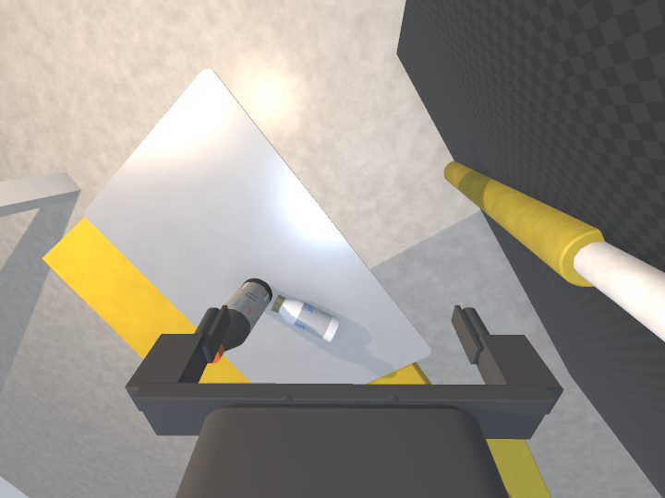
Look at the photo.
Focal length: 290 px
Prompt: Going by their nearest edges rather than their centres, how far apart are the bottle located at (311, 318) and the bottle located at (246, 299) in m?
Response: 0.010 metres

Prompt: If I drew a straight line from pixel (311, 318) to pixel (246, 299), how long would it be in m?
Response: 0.114 metres

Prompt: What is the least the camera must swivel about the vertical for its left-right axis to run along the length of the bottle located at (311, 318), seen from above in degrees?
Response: 24°

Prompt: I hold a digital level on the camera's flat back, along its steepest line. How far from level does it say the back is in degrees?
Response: 24°

